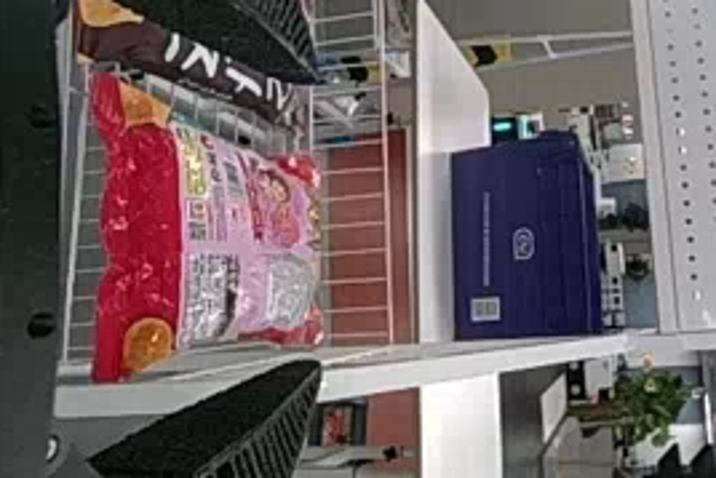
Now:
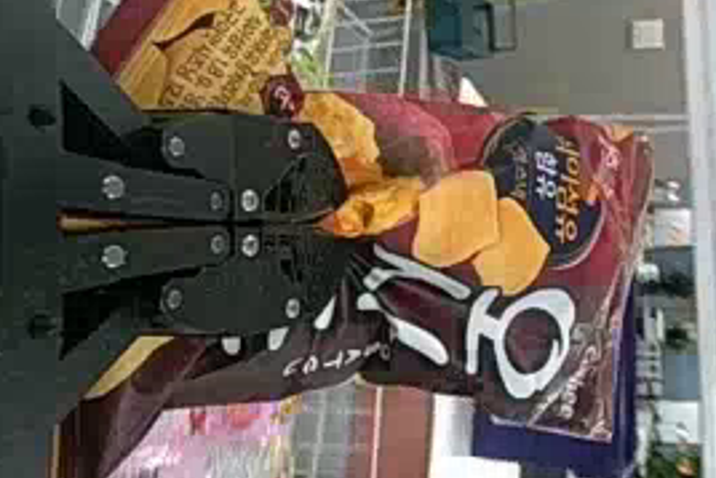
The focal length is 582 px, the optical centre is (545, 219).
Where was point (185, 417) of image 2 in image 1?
[250, 227]
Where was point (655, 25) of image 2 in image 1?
out of view
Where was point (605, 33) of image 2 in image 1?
out of view
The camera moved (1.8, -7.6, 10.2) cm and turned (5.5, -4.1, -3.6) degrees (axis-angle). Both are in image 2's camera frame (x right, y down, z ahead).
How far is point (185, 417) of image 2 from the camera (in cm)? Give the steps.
Same point in image 1: (250, 227)
Lens distortion: small
Without the rotation = (250, 227) rotated by (-5.5, 4.1, 3.6) degrees = (298, 265)
Shift in y = 265 - 417 = -152 px
Pixels from centre = 265 - 219 = 46 px
Depth = (focal length · move down - pixels from centre · move ahead) / shift = (582 · (-7.6) - 46 · 10.2) / (-152) = (-4423.2 - 469.2) / (-152) = -4892.4 / (-152) = 32.2 cm
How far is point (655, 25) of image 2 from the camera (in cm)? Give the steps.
Same point in image 1: out of view, so can't triangulate
Depth by eye ≈ 230.1 cm
